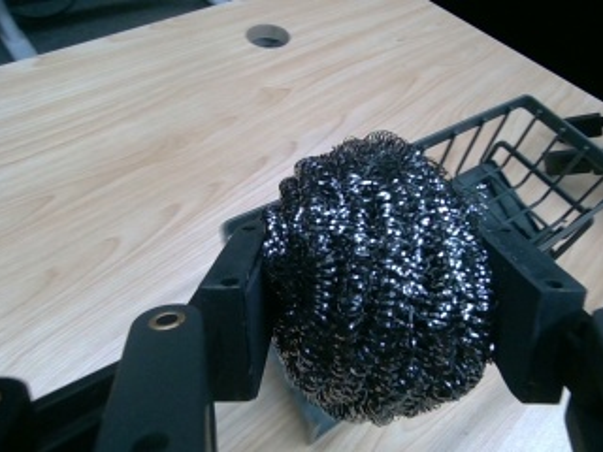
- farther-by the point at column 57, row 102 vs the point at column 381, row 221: 29.9 cm
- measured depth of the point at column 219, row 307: 7.2 cm
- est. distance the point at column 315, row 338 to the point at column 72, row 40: 161.3 cm
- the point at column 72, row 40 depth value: 137.1 cm
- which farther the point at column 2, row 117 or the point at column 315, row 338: the point at column 2, row 117
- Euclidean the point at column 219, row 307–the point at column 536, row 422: 26.1 cm
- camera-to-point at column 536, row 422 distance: 24.5 cm
